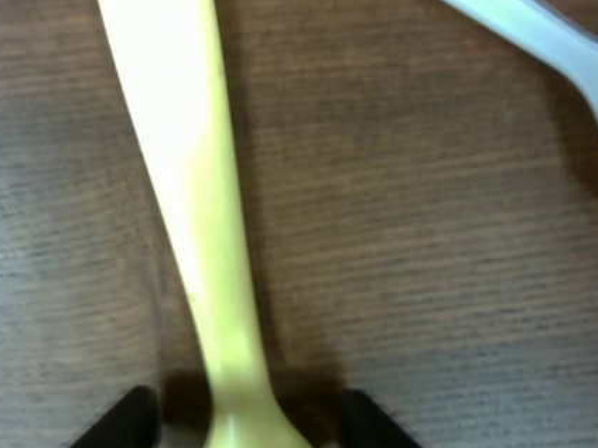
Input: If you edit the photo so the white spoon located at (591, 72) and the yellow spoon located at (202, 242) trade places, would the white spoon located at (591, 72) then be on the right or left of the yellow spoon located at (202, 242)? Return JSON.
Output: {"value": "left"}
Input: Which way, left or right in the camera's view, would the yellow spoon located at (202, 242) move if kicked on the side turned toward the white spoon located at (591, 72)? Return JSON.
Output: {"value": "left"}
